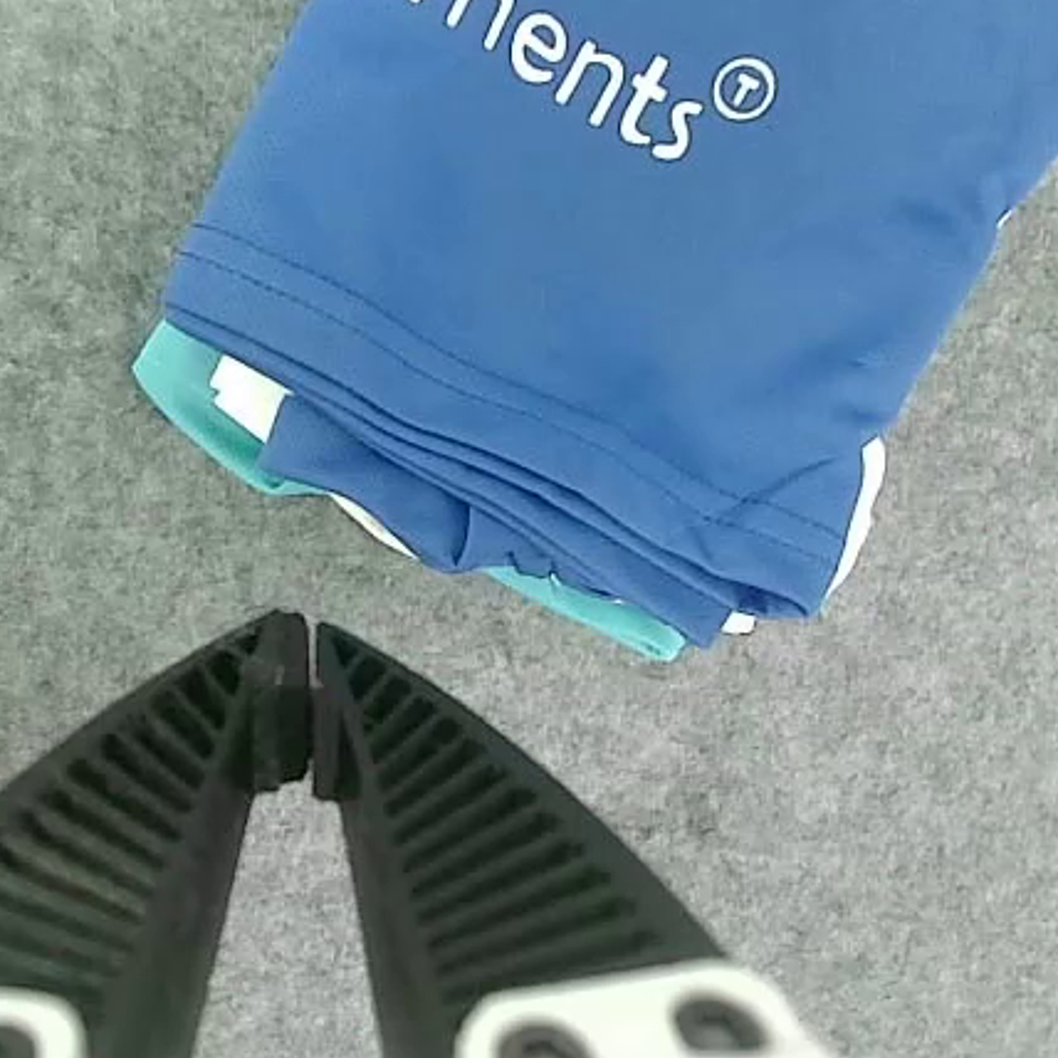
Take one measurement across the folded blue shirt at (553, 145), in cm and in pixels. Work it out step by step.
True size: about 14.6 cm
Edges: (300, 16), (938, 342)
Apparent size = sqrt((938 - 300)^2 + (342 - 16)^2) = 716 px
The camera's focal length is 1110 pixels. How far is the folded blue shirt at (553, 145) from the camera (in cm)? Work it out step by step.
Depth = focal length * true size / apparent size = 1110 * 14.6 / 716 = 22.6 cm
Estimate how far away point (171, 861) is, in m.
0.093
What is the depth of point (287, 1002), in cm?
30.6
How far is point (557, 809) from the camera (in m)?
0.100
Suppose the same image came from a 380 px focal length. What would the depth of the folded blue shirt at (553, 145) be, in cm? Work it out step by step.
Depth = focal length * true size / apparent size = 380 * 14.6 / 716 = 7.7 cm
